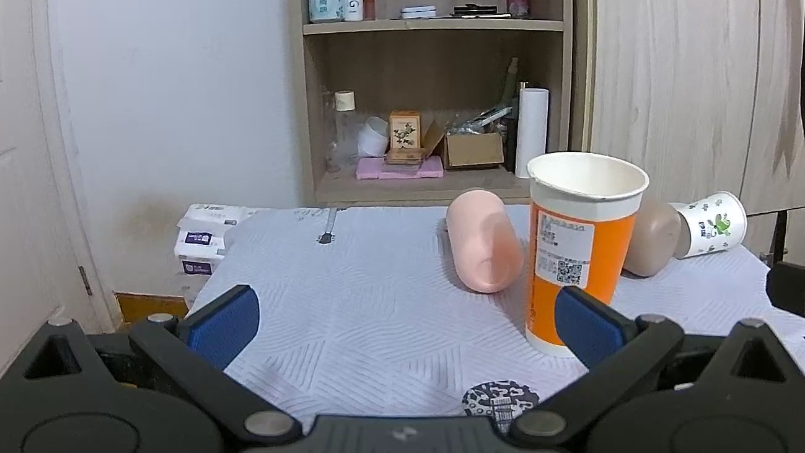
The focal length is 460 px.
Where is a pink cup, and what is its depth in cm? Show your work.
Pixel: (483, 243)
Edge pixels: (450, 252), (515, 231)
Size in pixels = sqrt((515 - 450)^2 + (252 - 231)^2) = 68 px
Actual size ≈ 5.9 cm
Depth = focal length * actual size / size in pixels = 460 * 5.9 / 68 = 39.9 cm
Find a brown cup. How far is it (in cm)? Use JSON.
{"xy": [651, 243], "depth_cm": 37.1}
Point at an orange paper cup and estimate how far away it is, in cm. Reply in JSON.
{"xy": [582, 246], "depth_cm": 26.2}
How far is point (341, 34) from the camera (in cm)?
99.5
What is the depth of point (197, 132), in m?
1.158
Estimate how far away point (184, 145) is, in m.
1.169
